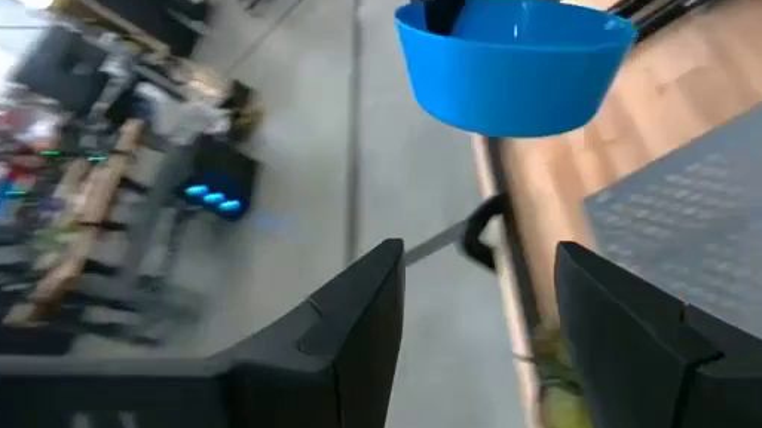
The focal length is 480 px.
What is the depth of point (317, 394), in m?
0.050
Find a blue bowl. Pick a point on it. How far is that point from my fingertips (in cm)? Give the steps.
Where the fingertips would meet: at (489, 266), depth ≈ 11.0 cm
Blue bowl: at (511, 76), depth ≈ 20.2 cm
Forward = object depth - fingertip depth = 20.2 - 11.0 = 9.2 cm
Right of the fingertips ≈ 1.8 cm
Down from the fingertips ≈ -6.4 cm
Straight-line distance = sqrt(forward^2 + right^2 + down^2) = sqrt(9.2^2 + 1.8^2 + (-6.4)^2) = 11.4 cm
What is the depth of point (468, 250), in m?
0.634
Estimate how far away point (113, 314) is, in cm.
306.9
